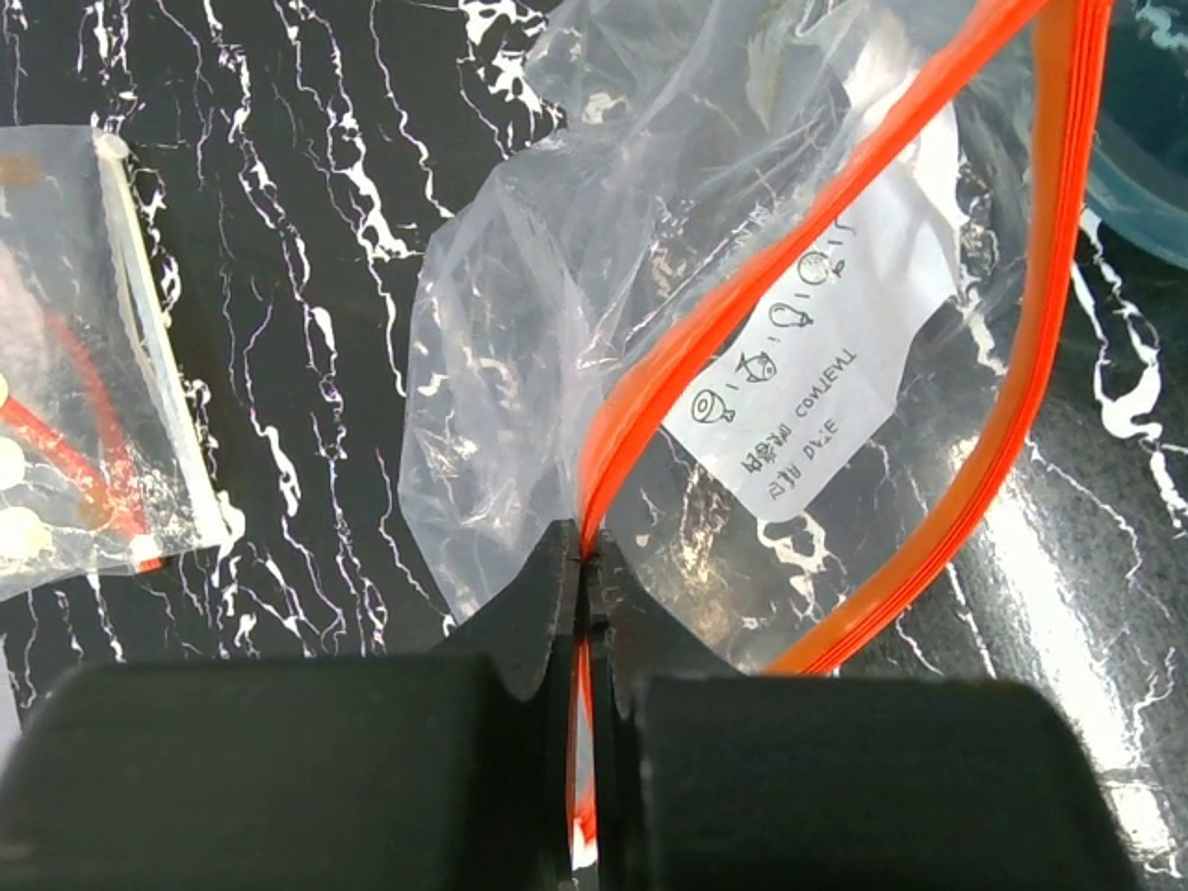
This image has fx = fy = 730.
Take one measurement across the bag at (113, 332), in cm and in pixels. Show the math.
True size ~ 26.7 cm
Endpoints: (113, 136), (113, 568)
Size in pixels = 568 - 136 = 432 px
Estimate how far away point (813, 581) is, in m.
0.29
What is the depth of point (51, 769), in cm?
3.4
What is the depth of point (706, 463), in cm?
29.8
